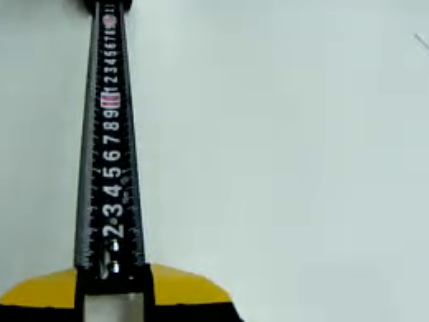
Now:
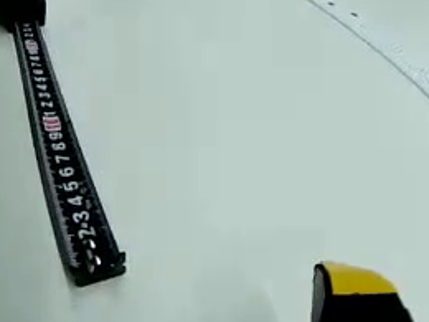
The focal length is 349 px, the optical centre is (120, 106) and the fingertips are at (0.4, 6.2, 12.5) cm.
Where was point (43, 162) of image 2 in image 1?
[87, 140]
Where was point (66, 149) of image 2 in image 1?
[119, 130]
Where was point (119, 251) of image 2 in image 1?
[144, 262]
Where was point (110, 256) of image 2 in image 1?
[132, 266]
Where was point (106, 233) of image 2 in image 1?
[135, 238]
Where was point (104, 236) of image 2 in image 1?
[132, 241]
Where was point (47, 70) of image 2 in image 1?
[120, 45]
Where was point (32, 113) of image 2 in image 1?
[90, 86]
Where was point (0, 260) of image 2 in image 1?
[10, 239]
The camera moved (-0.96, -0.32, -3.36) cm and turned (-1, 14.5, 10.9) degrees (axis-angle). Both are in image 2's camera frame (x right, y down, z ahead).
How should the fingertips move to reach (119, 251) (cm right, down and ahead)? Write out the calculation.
Same point in image 1: (144, 262)
Lens distortion: too large to triangulate
Depth by eye ≈ 15.2 cm
Right of the camera ≈ 0.0 cm
Down from the camera ≈ 6.7 cm
From the fingertips = (right, down, depth) - fingertips = (0.0, 6.7, 15.2) - (0.4, 6.2, 12.5) = (-0.4, 0.5, 2.7) cm
Is that point where the fingertips would close? no
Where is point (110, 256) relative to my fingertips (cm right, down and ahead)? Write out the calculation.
Same point in image 1: (132, 266)
Lens distortion: too large to triangulate
Depth by eye ≈ 15.0 cm
Right of the camera ≈ -0.5 cm
Down from the camera ≈ 6.9 cm
From the fingertips = (right, down, depth) - fingertips = (-0.5, 6.9, 15.0) - (0.4, 6.2, 12.5) = (-0.9, 0.7, 2.5) cm
Is that point where the fingertips would close? no
